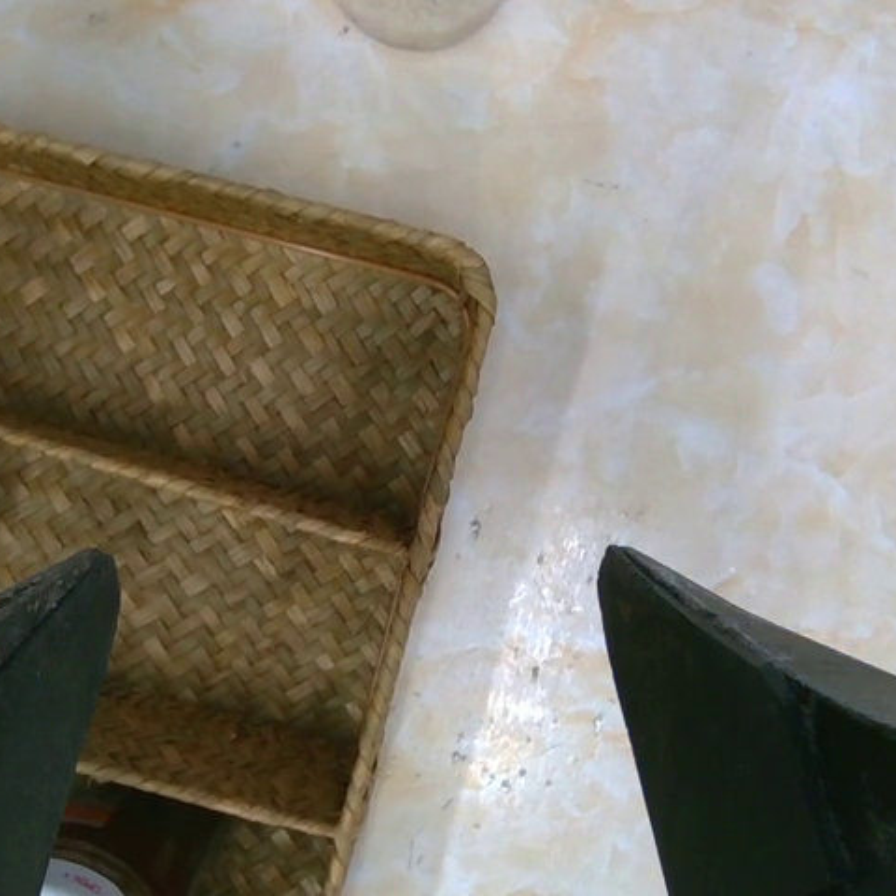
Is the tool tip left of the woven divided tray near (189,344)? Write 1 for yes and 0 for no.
0
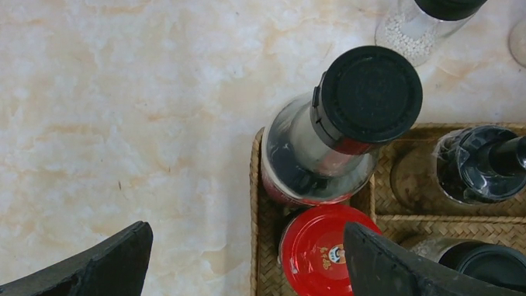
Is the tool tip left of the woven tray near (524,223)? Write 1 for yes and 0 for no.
1
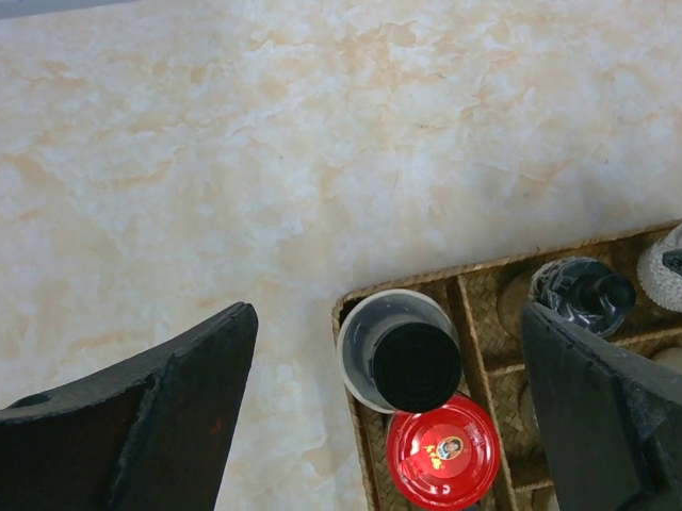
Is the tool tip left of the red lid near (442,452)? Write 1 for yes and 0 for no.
1
